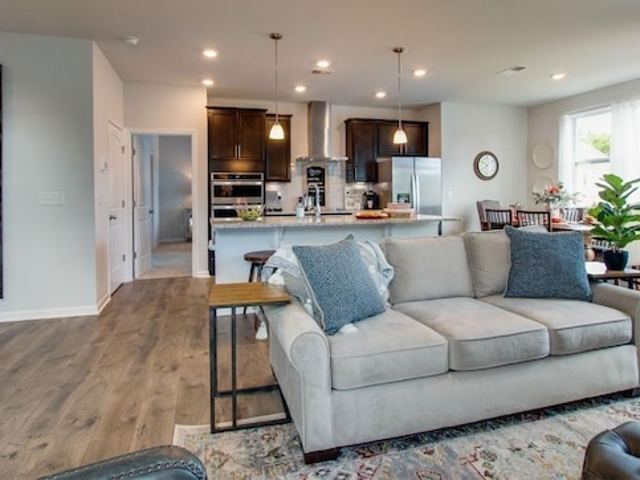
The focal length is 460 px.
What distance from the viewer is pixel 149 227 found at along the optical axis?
25.3 feet

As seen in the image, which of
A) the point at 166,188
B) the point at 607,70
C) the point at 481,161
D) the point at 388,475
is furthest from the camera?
the point at 166,188

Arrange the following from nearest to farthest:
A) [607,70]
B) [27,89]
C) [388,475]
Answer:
[388,475], [27,89], [607,70]

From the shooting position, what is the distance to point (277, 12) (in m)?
3.76

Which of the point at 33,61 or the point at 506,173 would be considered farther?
the point at 506,173

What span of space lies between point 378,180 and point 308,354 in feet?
19.1

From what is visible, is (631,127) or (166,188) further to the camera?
(166,188)

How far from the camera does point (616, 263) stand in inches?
136

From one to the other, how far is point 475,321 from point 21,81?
444 centimetres

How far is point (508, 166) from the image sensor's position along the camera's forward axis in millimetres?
7767

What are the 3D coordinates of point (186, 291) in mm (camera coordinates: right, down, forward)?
(-1626, 620, 5573)

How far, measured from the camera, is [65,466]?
1922mm

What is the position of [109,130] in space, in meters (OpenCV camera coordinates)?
(-2.42, -1.26, 5.28)

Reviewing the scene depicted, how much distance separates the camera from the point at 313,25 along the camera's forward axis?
13.3ft

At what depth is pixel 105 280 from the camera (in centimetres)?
500

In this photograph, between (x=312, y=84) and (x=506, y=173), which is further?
(x=506, y=173)

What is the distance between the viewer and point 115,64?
5187 mm

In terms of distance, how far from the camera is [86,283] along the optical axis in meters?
4.51

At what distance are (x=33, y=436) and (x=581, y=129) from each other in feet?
25.0

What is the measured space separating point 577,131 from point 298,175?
4.37 m

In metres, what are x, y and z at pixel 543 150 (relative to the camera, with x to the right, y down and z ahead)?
(3.68, -1.47, 7.45)

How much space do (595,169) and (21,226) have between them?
7325mm

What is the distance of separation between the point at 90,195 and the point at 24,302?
1169 millimetres
